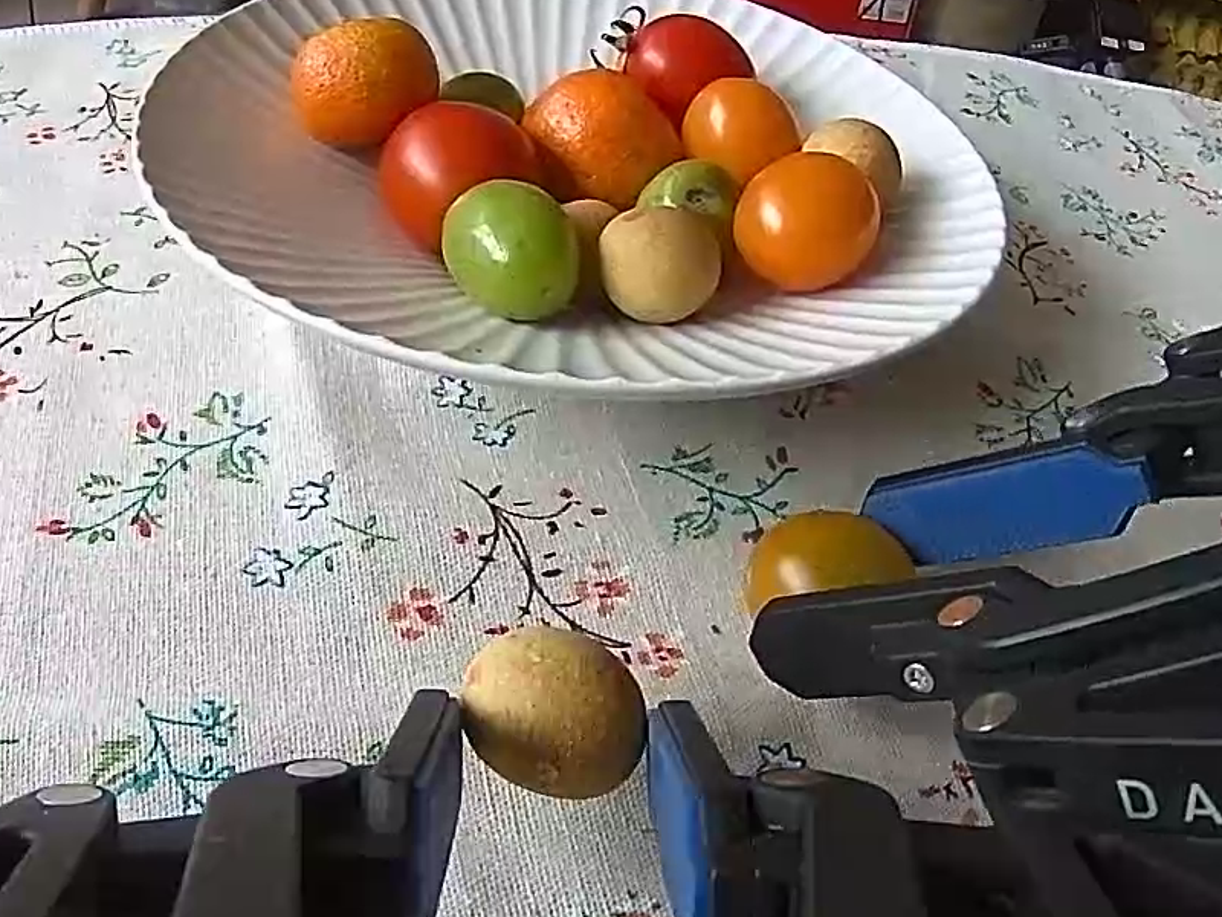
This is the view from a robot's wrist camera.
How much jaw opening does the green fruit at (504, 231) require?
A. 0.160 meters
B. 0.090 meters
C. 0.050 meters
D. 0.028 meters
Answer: D
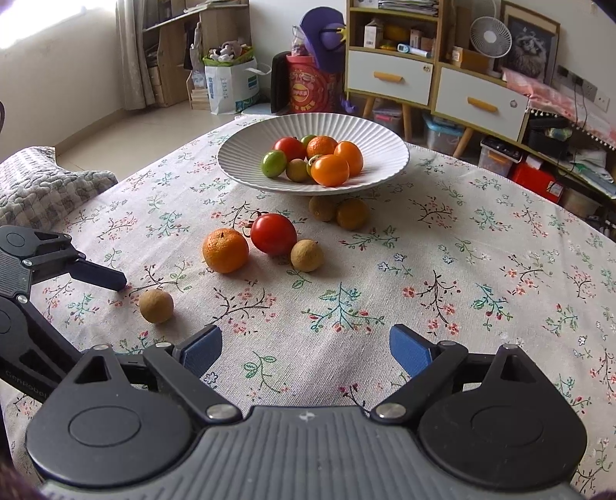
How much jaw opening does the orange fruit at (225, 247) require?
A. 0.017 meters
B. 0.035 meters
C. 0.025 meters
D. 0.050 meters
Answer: B
